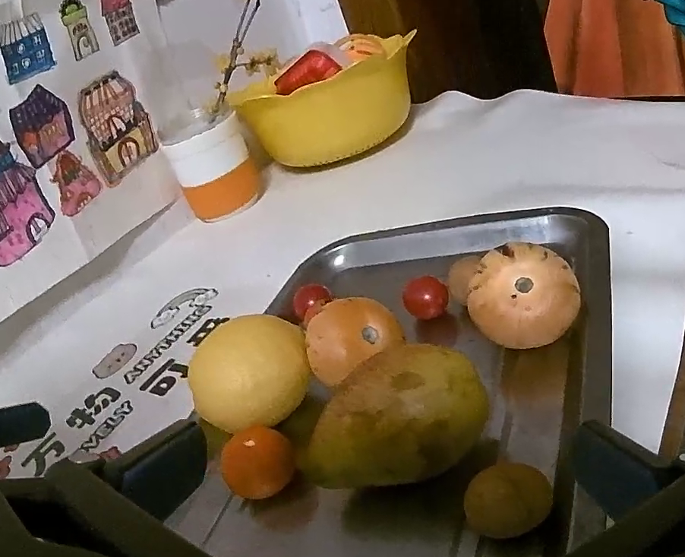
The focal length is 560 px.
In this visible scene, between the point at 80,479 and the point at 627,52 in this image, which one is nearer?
the point at 80,479

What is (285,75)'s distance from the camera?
55.3 cm

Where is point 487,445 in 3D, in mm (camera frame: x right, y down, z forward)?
(57, 67, 215)

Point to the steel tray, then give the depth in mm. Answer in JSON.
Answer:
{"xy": [591, 296], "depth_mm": 246}

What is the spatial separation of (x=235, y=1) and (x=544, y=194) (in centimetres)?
45.2

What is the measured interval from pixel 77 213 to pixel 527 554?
46.8 cm

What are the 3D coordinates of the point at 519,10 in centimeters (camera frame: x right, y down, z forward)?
(25.4, -39.8, 74.5)

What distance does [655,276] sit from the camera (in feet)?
0.872

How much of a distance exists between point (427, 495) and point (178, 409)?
6.65 inches

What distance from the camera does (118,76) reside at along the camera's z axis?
20.30 inches

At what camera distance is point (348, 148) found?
0.564 metres

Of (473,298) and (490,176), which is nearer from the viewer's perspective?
(473,298)

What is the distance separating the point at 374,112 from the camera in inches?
21.53

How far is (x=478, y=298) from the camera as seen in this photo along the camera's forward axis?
9.68 inches

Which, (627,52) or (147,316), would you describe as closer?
(147,316)

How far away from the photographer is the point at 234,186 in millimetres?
554

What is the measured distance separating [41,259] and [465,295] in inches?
14.88

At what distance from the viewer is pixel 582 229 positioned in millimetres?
308
